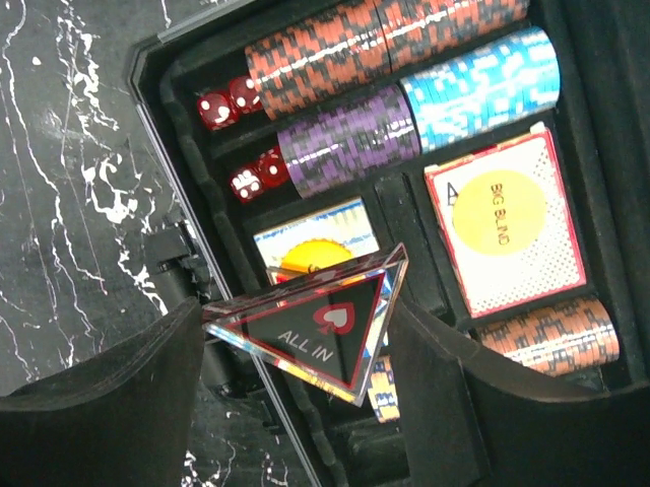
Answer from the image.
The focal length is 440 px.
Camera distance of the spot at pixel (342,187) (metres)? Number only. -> 0.250
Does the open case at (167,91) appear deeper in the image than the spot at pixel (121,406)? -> Yes.
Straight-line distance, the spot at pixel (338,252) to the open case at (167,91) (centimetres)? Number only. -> 12.5
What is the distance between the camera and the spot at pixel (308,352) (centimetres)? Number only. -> 15.2
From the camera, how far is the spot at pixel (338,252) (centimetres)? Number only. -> 25.0
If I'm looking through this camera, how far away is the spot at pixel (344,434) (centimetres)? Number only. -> 30.6
